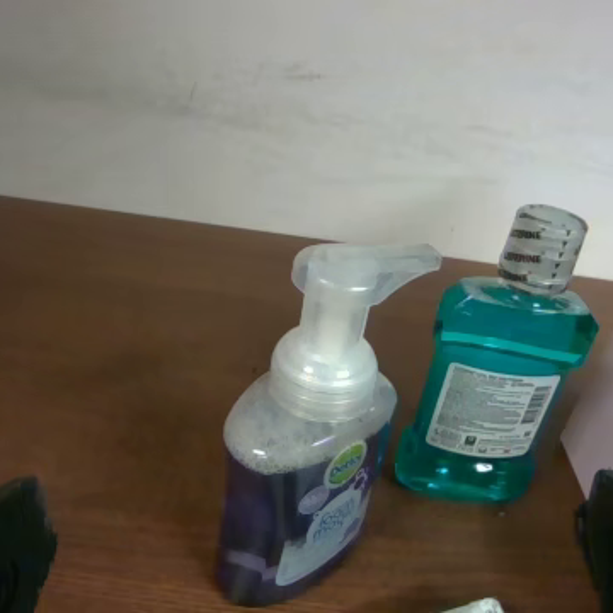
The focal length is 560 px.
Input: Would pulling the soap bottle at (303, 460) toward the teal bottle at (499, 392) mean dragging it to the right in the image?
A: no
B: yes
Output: B
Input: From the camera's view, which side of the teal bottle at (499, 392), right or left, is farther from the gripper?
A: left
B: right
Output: B
